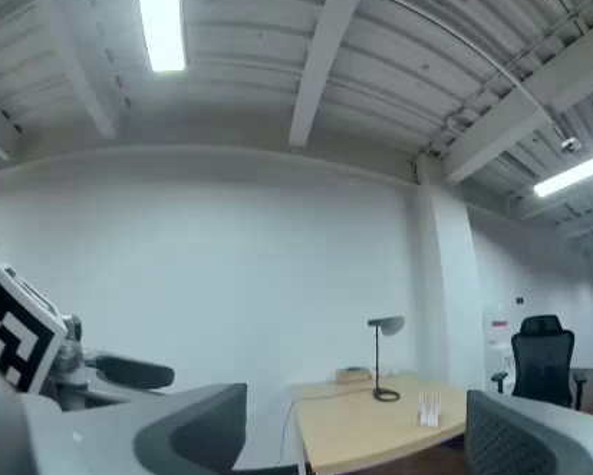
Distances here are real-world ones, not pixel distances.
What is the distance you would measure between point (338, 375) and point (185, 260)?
4.588ft

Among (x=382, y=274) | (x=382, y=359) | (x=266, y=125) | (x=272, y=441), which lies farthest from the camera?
(x=266, y=125)

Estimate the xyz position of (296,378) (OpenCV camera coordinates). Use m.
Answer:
(-0.041, 0.994, 1.365)

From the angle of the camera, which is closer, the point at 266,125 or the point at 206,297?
the point at 206,297

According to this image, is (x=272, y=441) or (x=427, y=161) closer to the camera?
(x=272, y=441)

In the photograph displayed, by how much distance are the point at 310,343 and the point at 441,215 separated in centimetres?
170.1

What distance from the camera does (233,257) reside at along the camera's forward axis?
5.412 ft

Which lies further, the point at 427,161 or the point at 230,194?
the point at 427,161

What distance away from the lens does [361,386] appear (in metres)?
1.168

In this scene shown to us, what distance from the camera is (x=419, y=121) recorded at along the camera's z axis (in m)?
1.797

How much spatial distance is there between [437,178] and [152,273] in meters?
2.715

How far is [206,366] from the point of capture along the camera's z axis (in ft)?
4.375

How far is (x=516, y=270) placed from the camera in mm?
2110

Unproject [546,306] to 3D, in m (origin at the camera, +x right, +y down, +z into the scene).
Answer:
(4.072, 0.931, 1.977)

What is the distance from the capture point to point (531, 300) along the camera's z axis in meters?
1.968

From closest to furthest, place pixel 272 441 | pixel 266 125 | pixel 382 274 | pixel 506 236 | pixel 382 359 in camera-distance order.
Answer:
1. pixel 272 441
2. pixel 382 359
3. pixel 382 274
4. pixel 266 125
5. pixel 506 236

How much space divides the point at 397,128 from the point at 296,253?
1.558 meters

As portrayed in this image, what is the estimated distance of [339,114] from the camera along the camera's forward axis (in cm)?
191.5

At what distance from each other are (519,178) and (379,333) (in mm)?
2888

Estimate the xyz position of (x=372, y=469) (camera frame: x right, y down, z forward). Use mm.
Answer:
(467, 1722, 978)

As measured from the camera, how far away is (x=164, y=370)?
215mm

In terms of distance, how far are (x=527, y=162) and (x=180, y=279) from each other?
383.2 cm

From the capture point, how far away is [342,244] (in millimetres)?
1814
